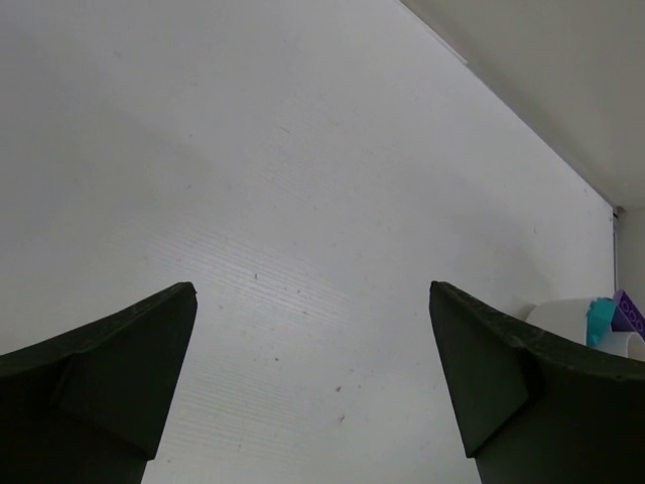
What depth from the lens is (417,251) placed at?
0.456 m

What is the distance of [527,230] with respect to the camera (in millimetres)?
597

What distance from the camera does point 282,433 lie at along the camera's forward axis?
329 mm

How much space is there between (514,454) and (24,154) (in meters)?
0.321

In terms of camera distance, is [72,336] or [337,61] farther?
[337,61]

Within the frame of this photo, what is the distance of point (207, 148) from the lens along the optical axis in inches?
13.24

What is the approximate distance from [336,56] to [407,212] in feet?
0.632

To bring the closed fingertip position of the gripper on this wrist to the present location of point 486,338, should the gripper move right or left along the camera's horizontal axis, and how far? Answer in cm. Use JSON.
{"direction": "right", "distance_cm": 4.6}

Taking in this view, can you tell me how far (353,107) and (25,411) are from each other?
0.424m

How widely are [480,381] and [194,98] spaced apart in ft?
1.067

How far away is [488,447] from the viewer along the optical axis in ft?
0.321

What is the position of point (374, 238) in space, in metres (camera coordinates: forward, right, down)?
(0.423, 0.052, -0.010)

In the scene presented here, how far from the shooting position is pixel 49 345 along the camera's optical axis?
8.7 cm

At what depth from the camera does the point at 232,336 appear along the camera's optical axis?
320 mm

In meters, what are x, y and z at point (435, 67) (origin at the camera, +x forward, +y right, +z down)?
(0.541, 0.153, -0.249)

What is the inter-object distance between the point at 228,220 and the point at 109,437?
255mm

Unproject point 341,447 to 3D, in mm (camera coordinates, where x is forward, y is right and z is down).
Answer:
(357, 14, 181)

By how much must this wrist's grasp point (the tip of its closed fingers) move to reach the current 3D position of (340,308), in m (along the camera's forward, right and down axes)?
(0.233, 0.020, 0.042)

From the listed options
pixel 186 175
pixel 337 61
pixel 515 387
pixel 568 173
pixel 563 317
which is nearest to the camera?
pixel 515 387

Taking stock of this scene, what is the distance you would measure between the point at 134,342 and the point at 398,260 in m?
0.358

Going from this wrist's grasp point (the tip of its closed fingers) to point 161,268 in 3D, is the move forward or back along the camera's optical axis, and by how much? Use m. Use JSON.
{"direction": "forward", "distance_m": 0.150}

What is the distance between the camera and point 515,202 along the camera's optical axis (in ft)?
1.946

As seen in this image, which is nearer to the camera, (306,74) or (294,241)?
(294,241)

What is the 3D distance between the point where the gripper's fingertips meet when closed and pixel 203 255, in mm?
193

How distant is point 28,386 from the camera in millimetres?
68

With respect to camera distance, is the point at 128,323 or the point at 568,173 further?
the point at 568,173

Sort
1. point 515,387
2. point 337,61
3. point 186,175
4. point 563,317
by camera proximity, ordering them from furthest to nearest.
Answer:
point 563,317, point 337,61, point 186,175, point 515,387
